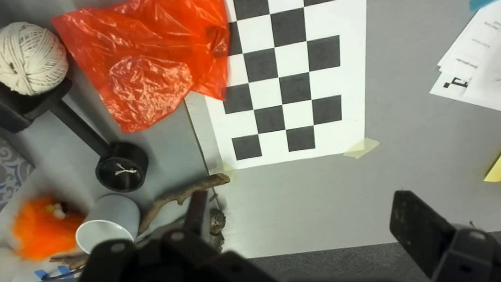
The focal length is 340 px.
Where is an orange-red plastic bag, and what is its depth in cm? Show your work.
Pixel: (148, 45)
Endpoints: (87, 76), (229, 36)
Apparent size = √((229 - 87)² + (76 - 36)²) = 148 px
Physical size ≈ 18.0 cm
Depth = focal length · physical size / apparent size = 340 · 18.0 / 148 = 41.4 cm
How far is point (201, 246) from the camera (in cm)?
11.1
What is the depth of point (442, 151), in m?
0.510
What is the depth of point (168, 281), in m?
0.116
